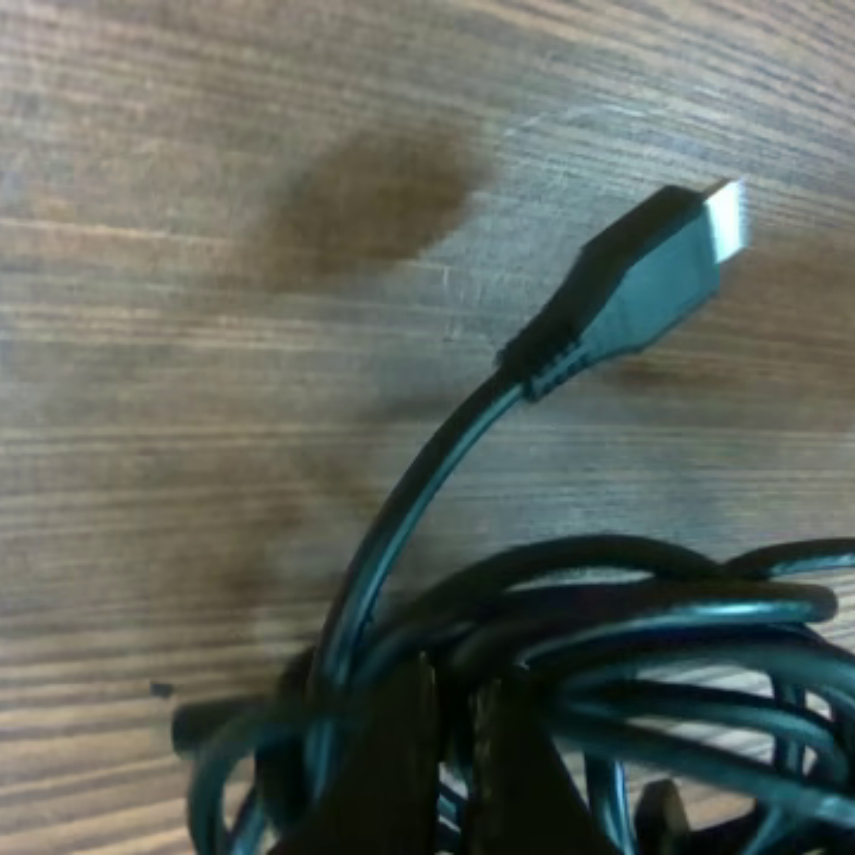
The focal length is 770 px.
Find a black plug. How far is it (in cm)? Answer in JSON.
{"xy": [640, 281], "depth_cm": 12.2}
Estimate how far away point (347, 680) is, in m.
0.114
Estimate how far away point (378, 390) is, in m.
0.157
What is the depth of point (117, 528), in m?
0.141
